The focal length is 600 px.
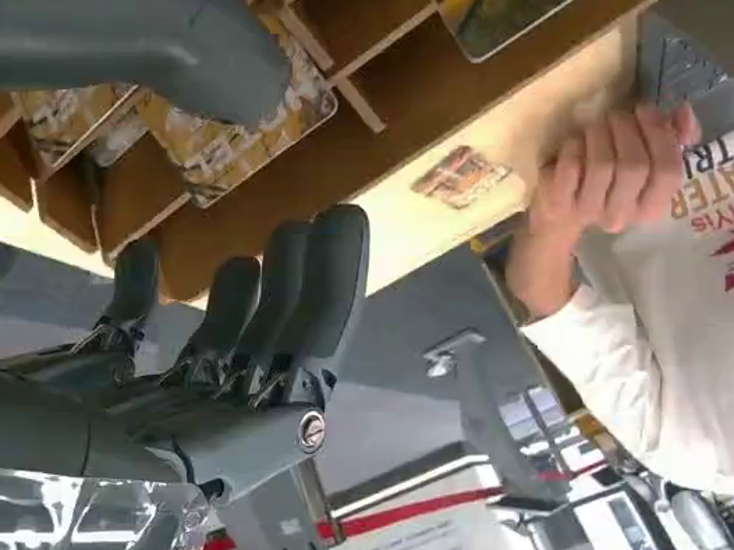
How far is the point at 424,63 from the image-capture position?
0.644ft

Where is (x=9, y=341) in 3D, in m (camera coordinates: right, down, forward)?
(-1.091, 0.204, 1.701)

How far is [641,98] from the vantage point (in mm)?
472

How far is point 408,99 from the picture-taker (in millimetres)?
197

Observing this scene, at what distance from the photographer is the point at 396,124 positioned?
0.199 metres

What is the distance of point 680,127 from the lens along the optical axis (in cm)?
45.7

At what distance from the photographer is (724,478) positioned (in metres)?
0.785

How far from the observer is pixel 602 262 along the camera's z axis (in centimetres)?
89.3

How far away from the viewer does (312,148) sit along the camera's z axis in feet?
0.699

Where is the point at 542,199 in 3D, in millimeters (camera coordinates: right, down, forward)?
(144, -63, 532)

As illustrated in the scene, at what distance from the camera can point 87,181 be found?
21.0 centimetres

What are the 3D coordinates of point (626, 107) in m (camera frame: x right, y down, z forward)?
(0.194, -0.127, 0.489)

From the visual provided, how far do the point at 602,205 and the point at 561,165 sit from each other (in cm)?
4.3
